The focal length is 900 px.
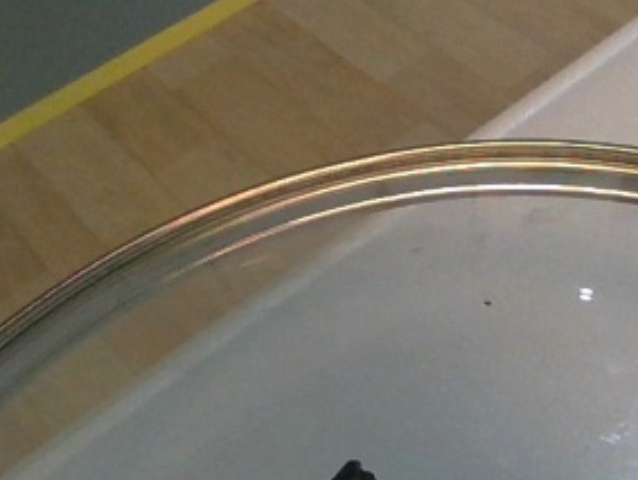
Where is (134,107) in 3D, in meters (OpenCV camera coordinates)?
(-0.292, -0.213, 1.543)

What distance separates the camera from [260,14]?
1684 mm

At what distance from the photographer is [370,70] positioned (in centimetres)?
154.1

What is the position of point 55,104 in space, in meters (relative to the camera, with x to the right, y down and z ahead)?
(-0.404, -0.208, 1.507)

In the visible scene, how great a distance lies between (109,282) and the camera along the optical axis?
16.6 cm

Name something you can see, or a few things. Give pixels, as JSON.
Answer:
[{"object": "glass lid", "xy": [497, 354]}]

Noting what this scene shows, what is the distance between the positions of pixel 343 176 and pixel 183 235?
31mm

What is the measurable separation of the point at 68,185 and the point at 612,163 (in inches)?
51.81

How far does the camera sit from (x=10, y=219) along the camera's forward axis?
136.8 centimetres

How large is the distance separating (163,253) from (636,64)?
0.726 ft

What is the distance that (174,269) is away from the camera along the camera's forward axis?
0.169 metres

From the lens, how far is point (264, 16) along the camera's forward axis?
167.7cm

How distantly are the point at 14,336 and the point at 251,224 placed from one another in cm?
4.5

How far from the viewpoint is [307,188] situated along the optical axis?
0.568 feet

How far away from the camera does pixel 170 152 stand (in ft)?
4.806
